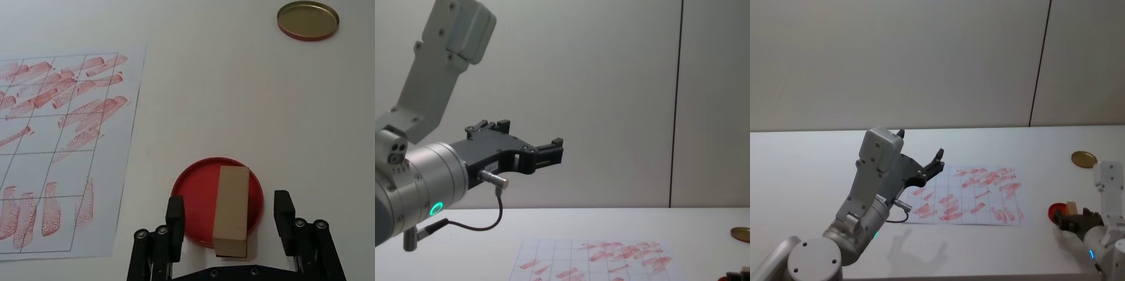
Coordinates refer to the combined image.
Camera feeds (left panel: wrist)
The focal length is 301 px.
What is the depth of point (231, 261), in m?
0.193
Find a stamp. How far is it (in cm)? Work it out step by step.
Position in the image: (232, 206)
Edge pixels: (229, 256), (232, 166)
Size in the image = √((232 - 229)² + (256 - 166)²) = 90 px
True size ≈ 5.3 cm
Depth = focal length · true size / size in the image = 301 · 5.3 / 90 = 17.7 cm
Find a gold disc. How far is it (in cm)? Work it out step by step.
Position in the image: (306, 19)
Edge pixels: (277, 21), (338, 21)
Size in the image = 338 - 277 = 61 px
True size ≈ 6.7 cm
Depth = focal length · true size / size in the image = 301 · 6.7 / 61 = 33.1 cm
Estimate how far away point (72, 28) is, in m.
0.335
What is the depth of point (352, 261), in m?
0.192
